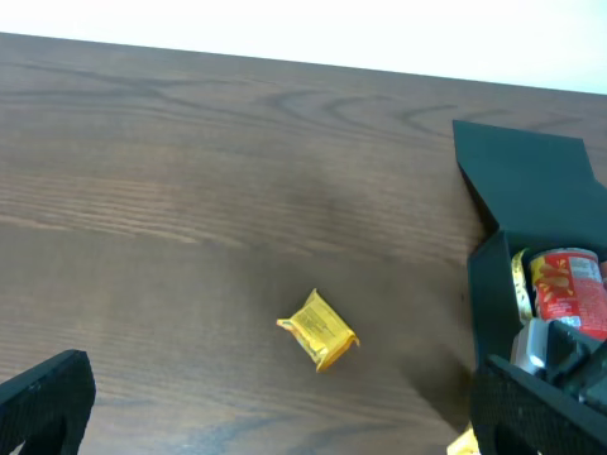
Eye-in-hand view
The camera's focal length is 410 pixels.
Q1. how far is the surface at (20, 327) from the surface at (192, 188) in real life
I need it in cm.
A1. About 24.9 cm.

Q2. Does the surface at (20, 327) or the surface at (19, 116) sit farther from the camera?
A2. The surface at (19, 116).

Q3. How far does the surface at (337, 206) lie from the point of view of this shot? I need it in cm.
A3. About 53.9 cm.

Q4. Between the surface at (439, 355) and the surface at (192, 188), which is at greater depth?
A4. The surface at (192, 188).

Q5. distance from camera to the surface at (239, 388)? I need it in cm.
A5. About 41.6 cm.

